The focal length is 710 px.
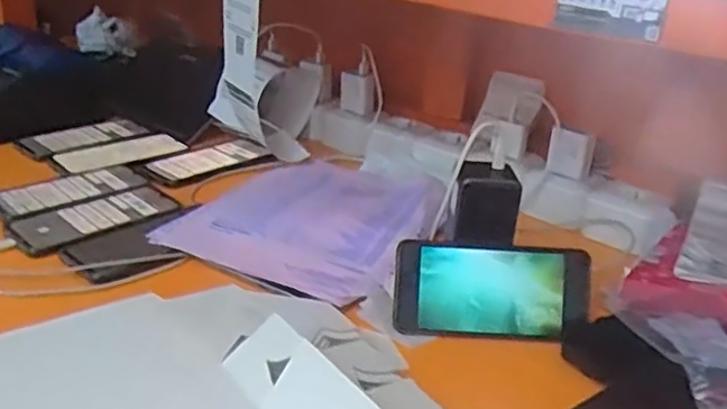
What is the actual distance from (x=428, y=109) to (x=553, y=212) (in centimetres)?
28.9

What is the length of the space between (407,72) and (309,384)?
64.8 centimetres

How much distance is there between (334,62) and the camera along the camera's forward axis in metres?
1.032

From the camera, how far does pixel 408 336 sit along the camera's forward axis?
0.606m

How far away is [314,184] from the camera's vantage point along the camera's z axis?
0.835m

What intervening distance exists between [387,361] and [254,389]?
113mm

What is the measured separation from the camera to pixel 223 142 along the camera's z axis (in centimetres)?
100.4

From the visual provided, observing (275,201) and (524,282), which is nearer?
(524,282)

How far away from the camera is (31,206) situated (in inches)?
30.52

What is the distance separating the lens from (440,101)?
103.6 centimetres

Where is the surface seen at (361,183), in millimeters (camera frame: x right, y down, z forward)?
(-2, -25, 863)

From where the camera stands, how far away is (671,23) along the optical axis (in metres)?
0.928

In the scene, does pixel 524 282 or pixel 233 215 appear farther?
pixel 233 215

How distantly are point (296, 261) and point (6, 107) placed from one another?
539 millimetres

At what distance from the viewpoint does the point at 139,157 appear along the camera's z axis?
934 mm

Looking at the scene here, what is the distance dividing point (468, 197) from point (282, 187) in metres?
0.281

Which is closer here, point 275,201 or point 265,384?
point 265,384

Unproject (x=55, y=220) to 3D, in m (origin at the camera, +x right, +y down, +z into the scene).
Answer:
(-0.326, 0.017, 0.755)

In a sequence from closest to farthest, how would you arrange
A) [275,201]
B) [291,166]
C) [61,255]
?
[61,255]
[275,201]
[291,166]

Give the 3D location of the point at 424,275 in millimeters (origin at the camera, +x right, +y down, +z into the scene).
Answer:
(52, 61, 611)

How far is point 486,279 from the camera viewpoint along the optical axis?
0.614m

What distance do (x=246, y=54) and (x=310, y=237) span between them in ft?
0.802

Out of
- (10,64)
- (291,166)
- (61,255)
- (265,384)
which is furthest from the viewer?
(10,64)
